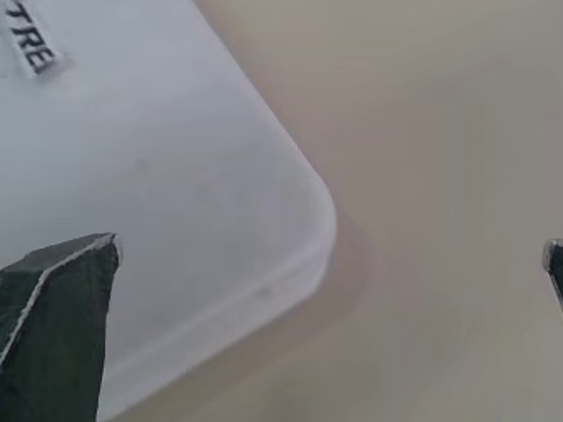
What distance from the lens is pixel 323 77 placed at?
201 millimetres

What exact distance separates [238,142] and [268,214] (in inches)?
0.84

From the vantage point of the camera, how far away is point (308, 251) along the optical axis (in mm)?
174

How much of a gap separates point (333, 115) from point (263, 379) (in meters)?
0.078

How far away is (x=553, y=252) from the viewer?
100mm

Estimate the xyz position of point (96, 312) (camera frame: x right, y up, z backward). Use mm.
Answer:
(-25, -14, -91)

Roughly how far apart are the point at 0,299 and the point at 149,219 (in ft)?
0.319

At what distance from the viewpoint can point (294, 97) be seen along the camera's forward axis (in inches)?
7.68

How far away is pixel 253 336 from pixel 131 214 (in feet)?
0.142

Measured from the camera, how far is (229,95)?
0.183 metres

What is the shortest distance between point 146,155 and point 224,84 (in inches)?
1.19

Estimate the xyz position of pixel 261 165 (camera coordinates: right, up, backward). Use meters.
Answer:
(-0.005, 0.012, -0.179)

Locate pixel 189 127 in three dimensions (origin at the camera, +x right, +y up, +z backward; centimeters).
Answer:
(-2.4, 2.2, -17.8)

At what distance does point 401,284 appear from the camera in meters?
0.174

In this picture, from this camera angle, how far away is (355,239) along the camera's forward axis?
0.584 feet

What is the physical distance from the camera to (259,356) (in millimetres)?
165

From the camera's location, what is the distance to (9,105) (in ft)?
0.574

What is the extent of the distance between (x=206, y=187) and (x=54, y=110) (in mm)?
45
